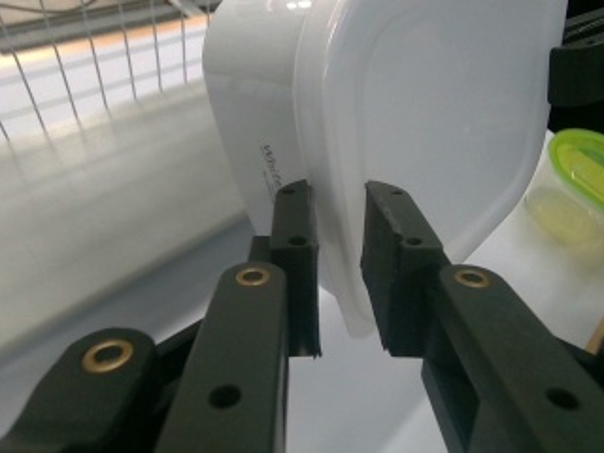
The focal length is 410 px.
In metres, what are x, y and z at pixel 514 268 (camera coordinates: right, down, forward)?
(0.180, 0.036, 0.342)

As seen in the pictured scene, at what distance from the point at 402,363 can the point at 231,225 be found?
0.158m

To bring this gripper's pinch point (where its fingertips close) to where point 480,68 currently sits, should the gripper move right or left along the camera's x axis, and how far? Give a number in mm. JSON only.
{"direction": "right", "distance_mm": 55}

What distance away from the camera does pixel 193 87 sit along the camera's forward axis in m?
0.383

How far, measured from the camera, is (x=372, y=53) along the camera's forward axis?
0.109m

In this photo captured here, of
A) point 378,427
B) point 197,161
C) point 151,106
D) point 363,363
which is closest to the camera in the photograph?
point 378,427

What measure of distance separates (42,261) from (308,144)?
0.220 m

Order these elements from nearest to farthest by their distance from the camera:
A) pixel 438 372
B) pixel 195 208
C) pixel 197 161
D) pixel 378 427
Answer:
pixel 438 372
pixel 378 427
pixel 195 208
pixel 197 161

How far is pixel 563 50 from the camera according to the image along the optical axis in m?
0.172

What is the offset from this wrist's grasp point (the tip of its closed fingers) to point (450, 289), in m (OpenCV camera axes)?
(0.012, 0.009, -0.043)

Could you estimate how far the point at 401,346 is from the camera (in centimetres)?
8.5

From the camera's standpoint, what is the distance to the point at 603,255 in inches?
14.65

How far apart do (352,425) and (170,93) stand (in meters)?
0.309

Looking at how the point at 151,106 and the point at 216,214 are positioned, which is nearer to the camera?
the point at 216,214

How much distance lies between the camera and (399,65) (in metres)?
0.121

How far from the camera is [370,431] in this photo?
0.243m

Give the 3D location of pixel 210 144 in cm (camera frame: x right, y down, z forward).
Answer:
(-7.6, -6.8, 34.1)

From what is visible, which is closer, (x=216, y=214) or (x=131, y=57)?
(x=216, y=214)

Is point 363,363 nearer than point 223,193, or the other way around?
point 363,363

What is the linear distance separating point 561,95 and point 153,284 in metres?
0.254

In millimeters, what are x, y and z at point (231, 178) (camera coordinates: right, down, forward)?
(-55, -38, 322)

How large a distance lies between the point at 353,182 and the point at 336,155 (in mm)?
12

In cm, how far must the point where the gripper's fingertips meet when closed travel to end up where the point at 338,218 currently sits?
0.8

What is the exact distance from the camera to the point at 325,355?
266 millimetres

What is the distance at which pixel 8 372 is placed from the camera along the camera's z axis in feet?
0.743

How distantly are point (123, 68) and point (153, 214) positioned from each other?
0.640ft

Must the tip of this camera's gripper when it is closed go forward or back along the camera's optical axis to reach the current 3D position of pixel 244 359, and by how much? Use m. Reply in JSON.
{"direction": "back", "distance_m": 0.057}
